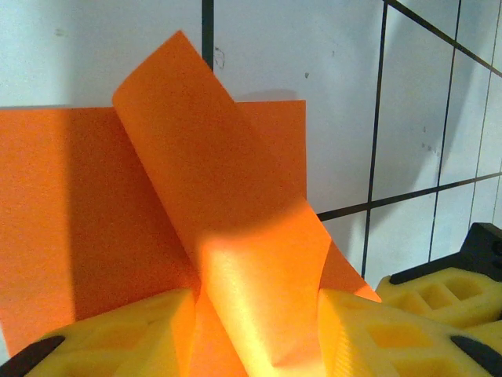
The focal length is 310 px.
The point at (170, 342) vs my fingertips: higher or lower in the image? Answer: Lower
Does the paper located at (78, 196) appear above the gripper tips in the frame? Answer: Yes
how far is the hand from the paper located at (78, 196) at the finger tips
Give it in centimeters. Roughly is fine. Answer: Approx. 6 cm
